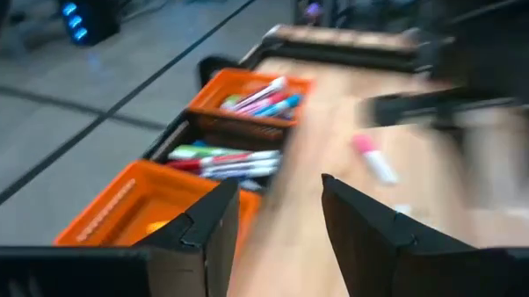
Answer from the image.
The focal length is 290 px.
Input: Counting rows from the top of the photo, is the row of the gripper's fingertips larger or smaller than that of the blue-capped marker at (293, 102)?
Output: larger
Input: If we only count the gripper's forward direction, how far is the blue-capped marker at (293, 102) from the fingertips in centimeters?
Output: 31
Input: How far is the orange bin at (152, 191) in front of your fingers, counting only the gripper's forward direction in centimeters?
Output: 20
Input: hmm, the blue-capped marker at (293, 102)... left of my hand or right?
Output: right
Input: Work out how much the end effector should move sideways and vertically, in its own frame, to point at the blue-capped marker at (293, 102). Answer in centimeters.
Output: right: 4, down: 3
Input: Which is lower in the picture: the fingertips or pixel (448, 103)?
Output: the fingertips
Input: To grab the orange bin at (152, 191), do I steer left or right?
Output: left
